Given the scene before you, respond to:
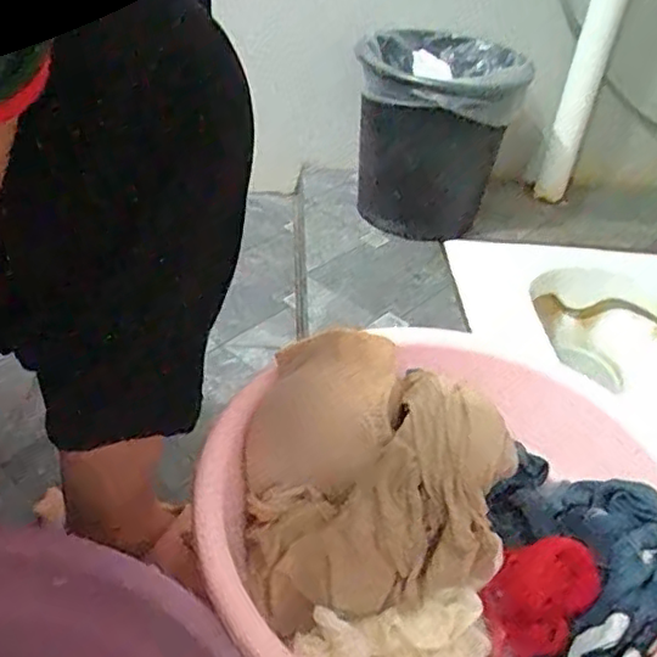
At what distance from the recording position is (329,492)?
0.481 meters

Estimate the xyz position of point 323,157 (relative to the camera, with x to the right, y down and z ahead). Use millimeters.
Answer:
(-9, -267, 1068)

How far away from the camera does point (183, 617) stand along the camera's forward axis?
15.75 inches

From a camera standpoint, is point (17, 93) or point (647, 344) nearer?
point (17, 93)

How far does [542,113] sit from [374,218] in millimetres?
374

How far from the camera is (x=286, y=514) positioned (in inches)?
19.40

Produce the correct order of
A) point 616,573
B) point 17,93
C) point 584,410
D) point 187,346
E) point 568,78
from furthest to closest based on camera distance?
point 568,78 > point 584,410 > point 616,573 > point 187,346 > point 17,93

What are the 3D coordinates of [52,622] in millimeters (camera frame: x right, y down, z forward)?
(-174, 186, 433)

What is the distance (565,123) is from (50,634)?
3.368ft

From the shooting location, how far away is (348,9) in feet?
3.342

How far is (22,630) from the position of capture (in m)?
0.437

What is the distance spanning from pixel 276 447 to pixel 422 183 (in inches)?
23.39

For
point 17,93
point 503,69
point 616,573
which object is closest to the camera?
point 17,93

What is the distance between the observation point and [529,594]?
0.493 meters

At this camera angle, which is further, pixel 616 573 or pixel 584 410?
pixel 584 410

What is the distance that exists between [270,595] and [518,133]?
38.63 inches

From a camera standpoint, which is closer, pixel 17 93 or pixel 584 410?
pixel 17 93

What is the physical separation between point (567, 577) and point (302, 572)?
193 millimetres

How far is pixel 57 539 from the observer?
16.89 inches

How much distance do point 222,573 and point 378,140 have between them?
0.738 meters

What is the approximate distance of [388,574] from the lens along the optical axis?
1.469 ft

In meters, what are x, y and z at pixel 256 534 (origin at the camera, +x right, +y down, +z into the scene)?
(-0.052, 0.148, 0.491)

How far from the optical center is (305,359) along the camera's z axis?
52.0 centimetres
